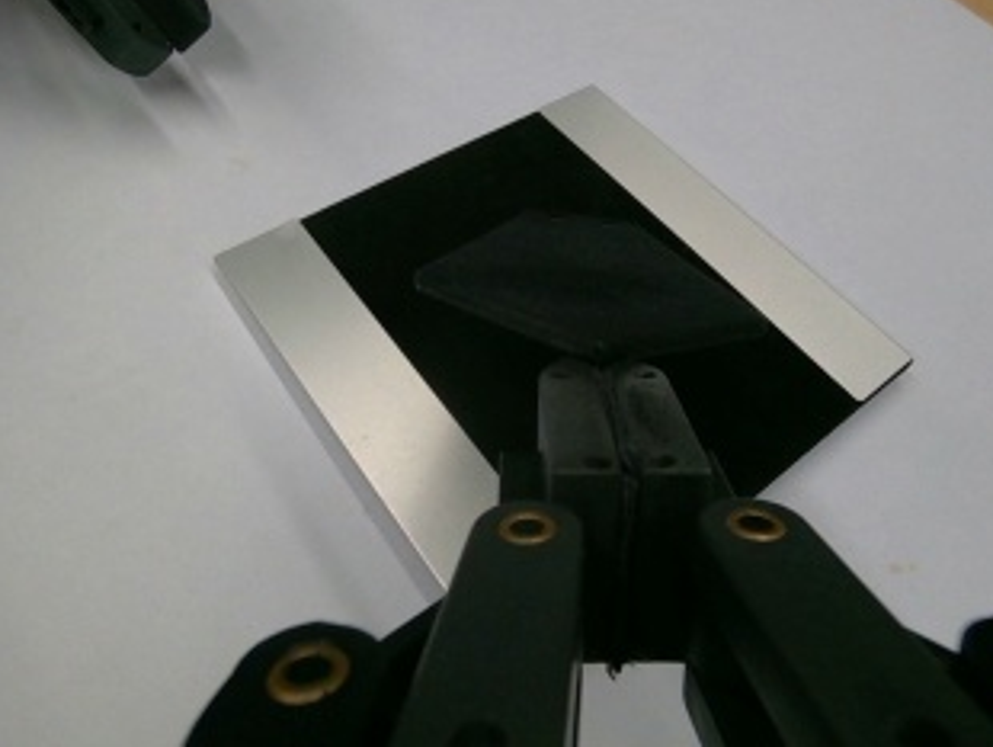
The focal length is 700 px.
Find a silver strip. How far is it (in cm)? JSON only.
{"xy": [860, 357], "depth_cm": 22.4}
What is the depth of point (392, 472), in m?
0.19
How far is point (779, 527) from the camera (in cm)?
7.1
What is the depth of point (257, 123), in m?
0.25
